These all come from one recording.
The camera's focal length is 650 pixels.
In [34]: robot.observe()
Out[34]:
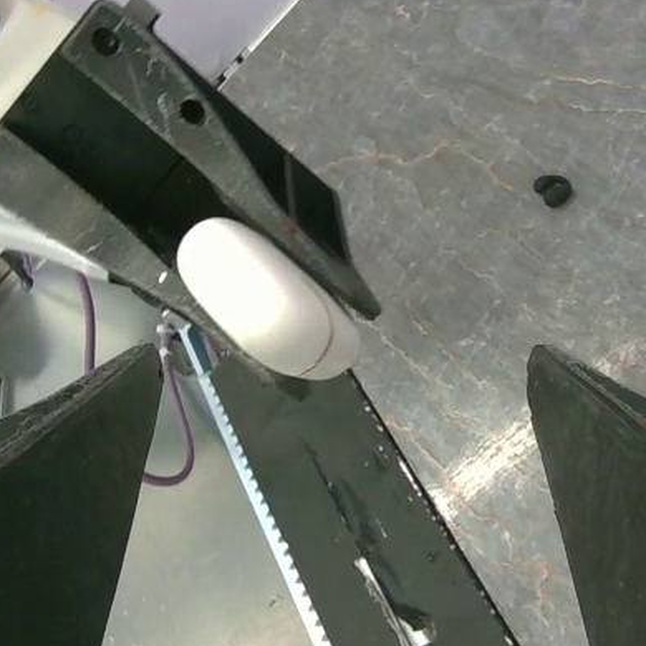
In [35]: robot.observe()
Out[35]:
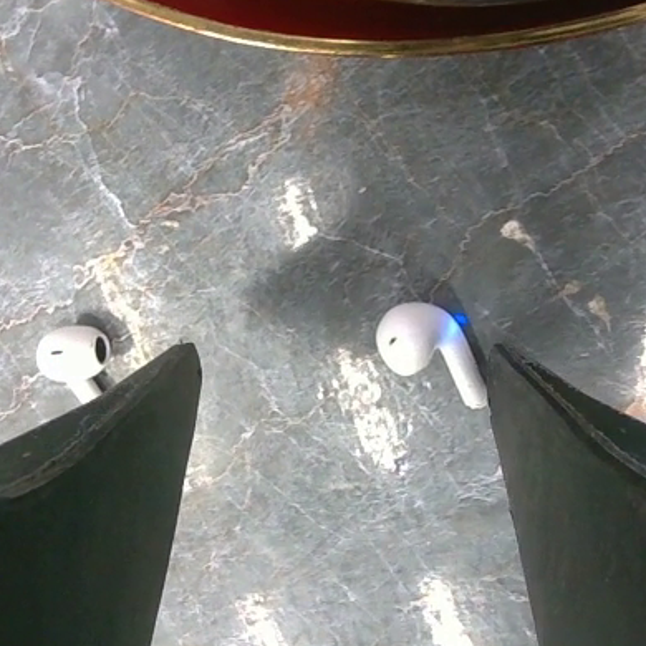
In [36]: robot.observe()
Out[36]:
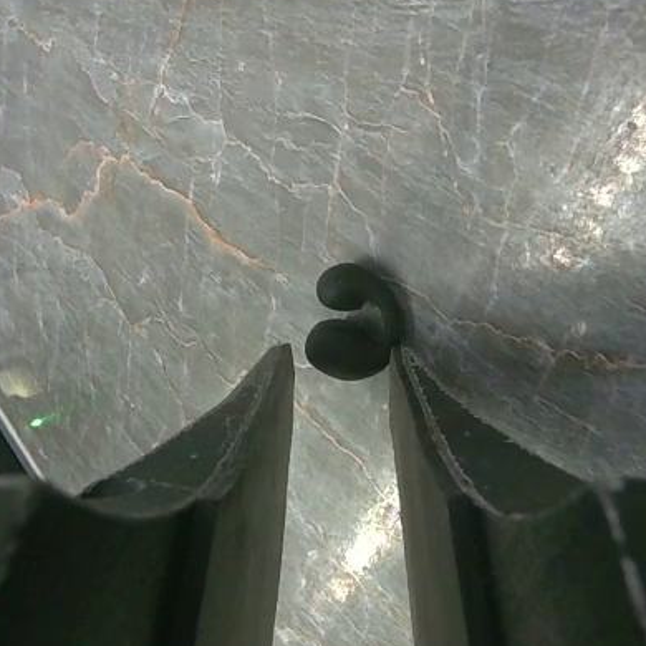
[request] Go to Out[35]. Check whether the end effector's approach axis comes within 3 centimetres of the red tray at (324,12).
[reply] No.
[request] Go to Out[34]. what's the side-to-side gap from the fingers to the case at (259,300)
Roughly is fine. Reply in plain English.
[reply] It comes to 2 centimetres left.
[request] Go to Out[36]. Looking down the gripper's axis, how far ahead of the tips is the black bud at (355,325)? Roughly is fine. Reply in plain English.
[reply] 1 centimetre more.
